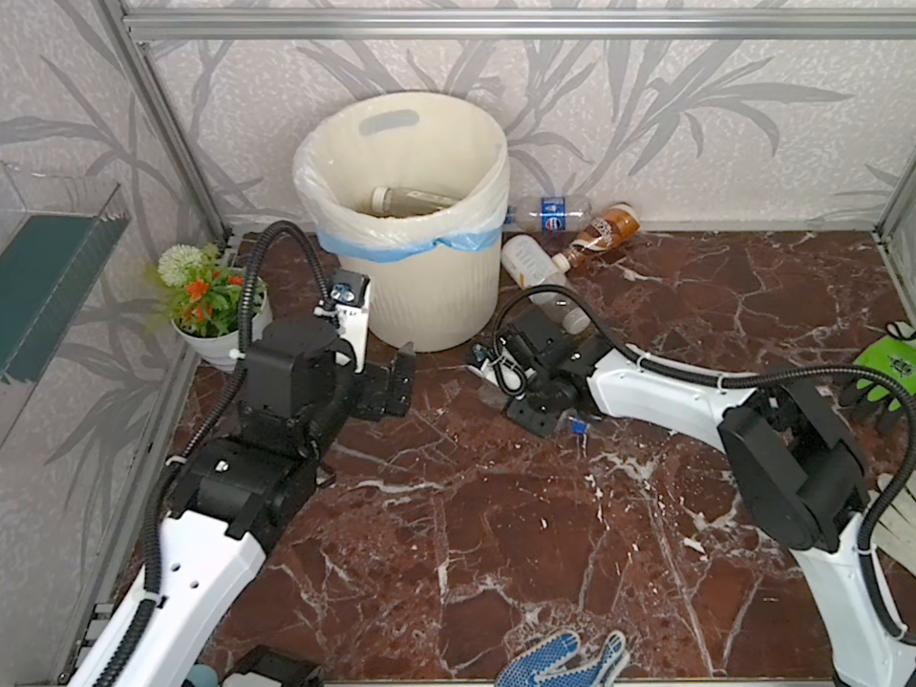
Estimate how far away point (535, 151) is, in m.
1.17
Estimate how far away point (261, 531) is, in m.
0.50
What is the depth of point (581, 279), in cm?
117.1
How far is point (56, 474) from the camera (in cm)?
86.2
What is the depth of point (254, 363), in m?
0.53
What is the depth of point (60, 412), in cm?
86.9
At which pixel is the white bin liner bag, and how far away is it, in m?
(377, 177), 1.071 m
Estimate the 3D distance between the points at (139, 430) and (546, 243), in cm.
69.9
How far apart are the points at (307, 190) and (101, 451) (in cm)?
45.9
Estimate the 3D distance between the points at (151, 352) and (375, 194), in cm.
41.8
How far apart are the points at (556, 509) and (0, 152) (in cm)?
77.1
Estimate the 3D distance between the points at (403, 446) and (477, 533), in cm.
16.3
